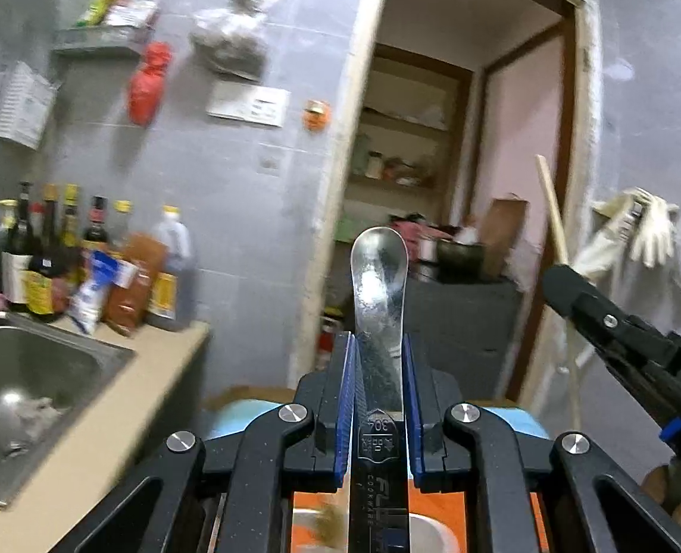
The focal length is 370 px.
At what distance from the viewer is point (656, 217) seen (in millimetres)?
637

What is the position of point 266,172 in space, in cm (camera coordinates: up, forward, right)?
(22.7, 77.8, -16.7)

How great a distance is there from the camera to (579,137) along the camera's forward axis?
0.887 m

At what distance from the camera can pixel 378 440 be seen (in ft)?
0.320

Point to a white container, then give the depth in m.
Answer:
(432, 544), 0.181 m

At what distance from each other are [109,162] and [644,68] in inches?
60.64

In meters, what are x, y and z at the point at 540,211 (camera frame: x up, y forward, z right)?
(0.253, 1.301, 0.805)

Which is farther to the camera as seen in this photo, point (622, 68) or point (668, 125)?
point (622, 68)

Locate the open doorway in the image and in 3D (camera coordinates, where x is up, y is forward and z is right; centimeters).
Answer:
(468, 182), at (55.1, 200.7, 74.7)

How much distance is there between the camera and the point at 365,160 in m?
2.098

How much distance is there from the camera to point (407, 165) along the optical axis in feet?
7.052

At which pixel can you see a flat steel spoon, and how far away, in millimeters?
(377, 277), 136 millimeters

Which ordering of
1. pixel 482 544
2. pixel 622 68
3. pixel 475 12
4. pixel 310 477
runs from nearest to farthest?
pixel 482 544
pixel 310 477
pixel 622 68
pixel 475 12

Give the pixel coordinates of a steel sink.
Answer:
[9,384]

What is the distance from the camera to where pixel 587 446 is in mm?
62

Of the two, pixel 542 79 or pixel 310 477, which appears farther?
pixel 542 79

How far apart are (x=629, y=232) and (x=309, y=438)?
1.005 metres

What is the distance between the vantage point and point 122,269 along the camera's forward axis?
25.58 inches

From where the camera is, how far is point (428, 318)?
127.4 centimetres

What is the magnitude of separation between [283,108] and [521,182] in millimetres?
1193

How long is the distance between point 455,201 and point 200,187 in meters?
1.668
